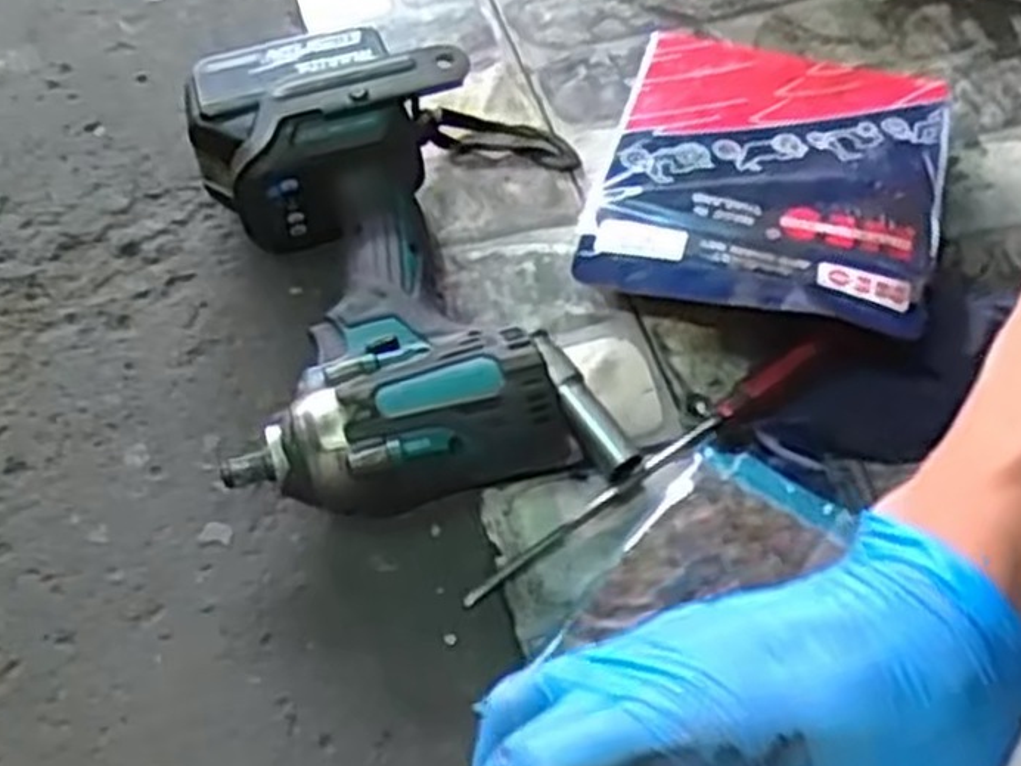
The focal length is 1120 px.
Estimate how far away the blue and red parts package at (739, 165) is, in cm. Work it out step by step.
Opposite edges: (592, 188), (938, 250)
Actual size ≈ 18.0 cm
Size in pixels = √((938 - 592)² + (250 - 188)²) = 352 px
Distance from the camera = focal length · actual size / size in pixels = 1120 · 18.0 / 352 = 57.3 cm
